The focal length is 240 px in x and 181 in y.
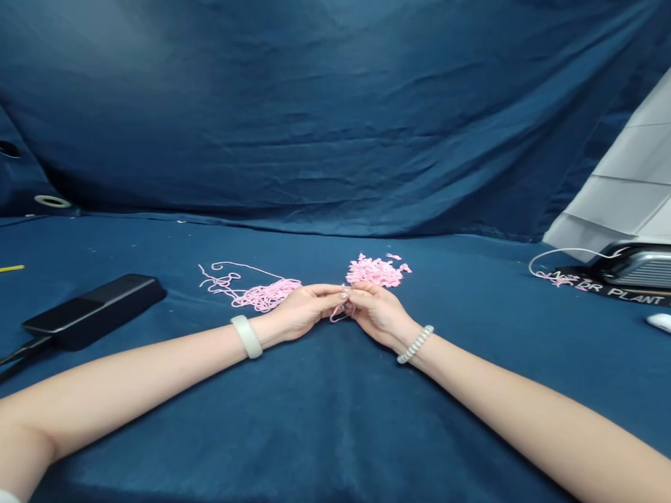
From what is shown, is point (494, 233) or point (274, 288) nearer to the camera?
point (274, 288)

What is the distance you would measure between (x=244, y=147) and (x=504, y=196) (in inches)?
26.81

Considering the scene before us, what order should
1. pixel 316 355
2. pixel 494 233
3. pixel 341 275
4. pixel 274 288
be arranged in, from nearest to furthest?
pixel 316 355
pixel 274 288
pixel 341 275
pixel 494 233

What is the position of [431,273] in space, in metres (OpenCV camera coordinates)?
(0.207, 0.061, 0.505)

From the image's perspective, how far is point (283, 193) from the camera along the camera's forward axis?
0.67 m

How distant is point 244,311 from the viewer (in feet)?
1.23

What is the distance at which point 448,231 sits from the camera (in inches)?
27.89

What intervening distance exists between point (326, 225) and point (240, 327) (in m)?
0.48

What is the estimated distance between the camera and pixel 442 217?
65.0 cm

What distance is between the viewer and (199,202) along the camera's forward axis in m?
0.71

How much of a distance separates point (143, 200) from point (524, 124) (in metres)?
1.01

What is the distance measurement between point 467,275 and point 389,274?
0.18 m

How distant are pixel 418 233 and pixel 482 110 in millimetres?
388

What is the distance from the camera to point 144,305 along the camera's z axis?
0.36 m

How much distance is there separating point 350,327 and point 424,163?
534 millimetres

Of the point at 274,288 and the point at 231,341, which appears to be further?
the point at 274,288

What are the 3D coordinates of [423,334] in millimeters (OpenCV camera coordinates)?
(101, 125, 270)

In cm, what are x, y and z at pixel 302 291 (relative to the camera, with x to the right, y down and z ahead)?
(-4.7, 7.6, 34.1)

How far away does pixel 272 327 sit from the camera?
0.29 metres

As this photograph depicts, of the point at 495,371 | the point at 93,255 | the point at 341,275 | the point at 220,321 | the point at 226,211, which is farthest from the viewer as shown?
the point at 226,211

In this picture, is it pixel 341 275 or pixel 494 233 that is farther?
pixel 494 233

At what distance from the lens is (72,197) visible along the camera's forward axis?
2.390 ft

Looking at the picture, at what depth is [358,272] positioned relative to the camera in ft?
1.56
